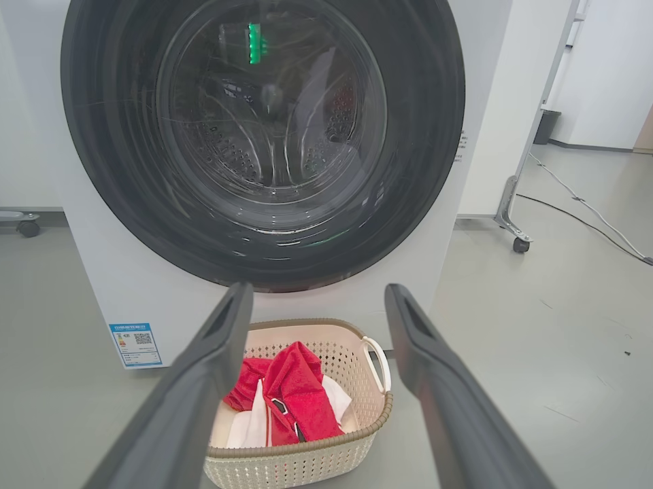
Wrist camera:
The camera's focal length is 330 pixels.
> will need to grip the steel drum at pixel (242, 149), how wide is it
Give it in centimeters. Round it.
28 cm
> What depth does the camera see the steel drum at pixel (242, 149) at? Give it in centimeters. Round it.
46 cm
